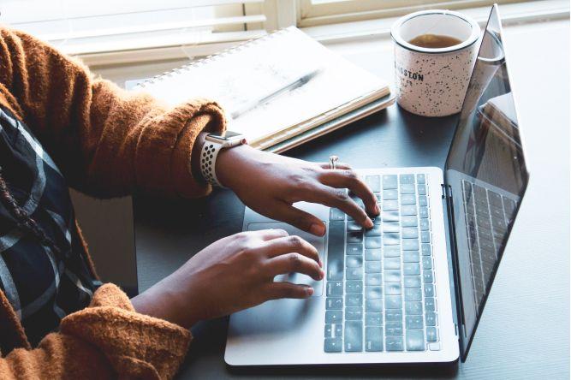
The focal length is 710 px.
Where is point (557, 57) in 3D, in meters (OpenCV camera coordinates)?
(0.40, -0.20, 1.05)

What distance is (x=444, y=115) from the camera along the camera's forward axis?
3.12 ft

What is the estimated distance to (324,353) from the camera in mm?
670

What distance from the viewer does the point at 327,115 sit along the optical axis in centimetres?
94

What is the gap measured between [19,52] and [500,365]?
65 centimetres

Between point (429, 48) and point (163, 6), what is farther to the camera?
point (163, 6)

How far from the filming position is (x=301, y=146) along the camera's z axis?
94 centimetres

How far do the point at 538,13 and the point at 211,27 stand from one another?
0.57 m

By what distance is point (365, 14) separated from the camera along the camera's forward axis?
1.28 meters

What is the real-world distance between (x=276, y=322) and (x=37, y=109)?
1.38ft

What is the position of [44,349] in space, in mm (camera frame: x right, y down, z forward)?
(-225, 149, 666)

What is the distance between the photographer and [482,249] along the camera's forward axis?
2.10 feet

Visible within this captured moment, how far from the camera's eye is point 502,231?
575mm

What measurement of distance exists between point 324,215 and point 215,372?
0.24 m

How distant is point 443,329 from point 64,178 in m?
0.51

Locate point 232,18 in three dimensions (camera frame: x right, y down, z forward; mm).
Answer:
(-93, -299, 1242)

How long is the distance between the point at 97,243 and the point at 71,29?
1.32 feet

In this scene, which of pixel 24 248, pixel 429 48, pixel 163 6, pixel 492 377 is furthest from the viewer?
pixel 163 6

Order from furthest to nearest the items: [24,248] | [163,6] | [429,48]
1. [163,6]
2. [429,48]
3. [24,248]

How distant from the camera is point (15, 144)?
0.81 metres

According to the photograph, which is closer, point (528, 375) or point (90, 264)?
point (528, 375)

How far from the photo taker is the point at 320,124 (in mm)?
943

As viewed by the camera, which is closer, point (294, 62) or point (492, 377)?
point (492, 377)
